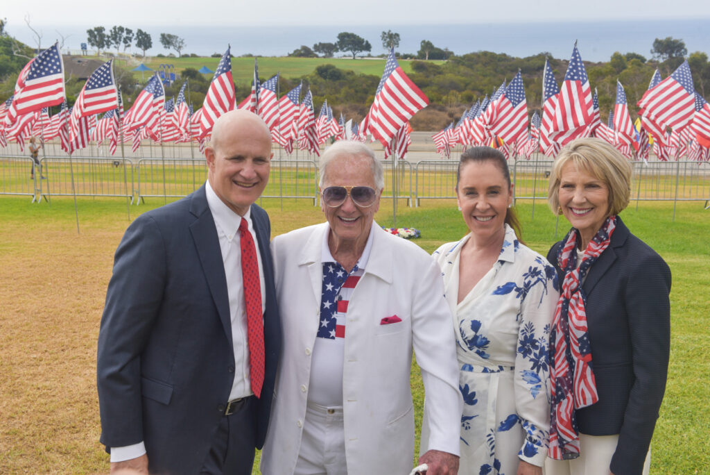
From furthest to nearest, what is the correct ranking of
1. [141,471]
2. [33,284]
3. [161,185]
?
[161,185]
[33,284]
[141,471]

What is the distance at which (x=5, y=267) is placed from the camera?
11180 millimetres

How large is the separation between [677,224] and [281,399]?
16779 millimetres

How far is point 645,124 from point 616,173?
2472cm

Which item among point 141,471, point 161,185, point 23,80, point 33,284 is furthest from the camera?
point 161,185

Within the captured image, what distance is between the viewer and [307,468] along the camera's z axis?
8.93ft

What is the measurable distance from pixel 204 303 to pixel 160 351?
27 centimetres

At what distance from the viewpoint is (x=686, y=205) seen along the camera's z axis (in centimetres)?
2144

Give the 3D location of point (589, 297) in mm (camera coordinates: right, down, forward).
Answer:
(1044, 267, 2684)

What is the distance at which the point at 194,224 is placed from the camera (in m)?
2.58

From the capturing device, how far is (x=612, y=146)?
111 inches

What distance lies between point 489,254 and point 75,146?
78.6 feet

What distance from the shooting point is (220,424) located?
2654 millimetres

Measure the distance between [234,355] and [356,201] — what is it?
853mm

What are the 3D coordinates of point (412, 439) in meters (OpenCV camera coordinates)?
(0.27, 0.95, 2.85)

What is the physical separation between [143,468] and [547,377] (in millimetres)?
1774

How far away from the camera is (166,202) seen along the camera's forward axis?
2055 centimetres

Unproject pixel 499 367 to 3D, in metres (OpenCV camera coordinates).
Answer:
(0.65, 0.58, 2.70)

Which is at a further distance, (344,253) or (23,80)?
(23,80)

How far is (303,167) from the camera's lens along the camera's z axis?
1233 inches

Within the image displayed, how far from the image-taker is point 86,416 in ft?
17.3

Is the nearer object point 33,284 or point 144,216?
point 144,216
